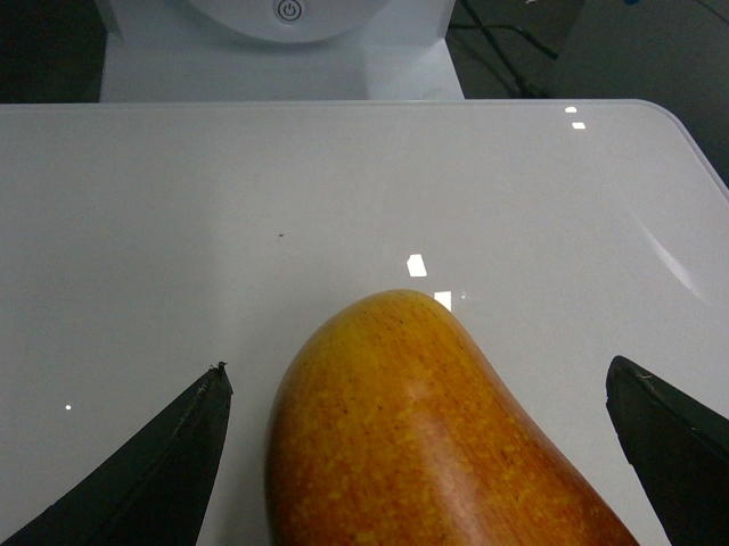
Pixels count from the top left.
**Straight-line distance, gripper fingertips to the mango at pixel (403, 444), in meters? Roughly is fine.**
0.02 m

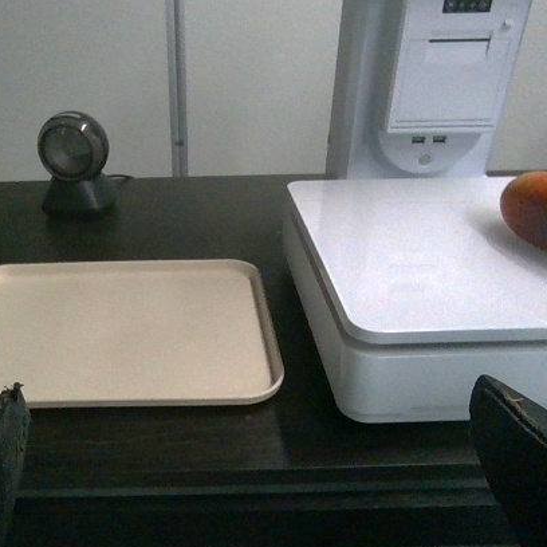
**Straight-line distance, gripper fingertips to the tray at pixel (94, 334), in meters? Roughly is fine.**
0.40 m

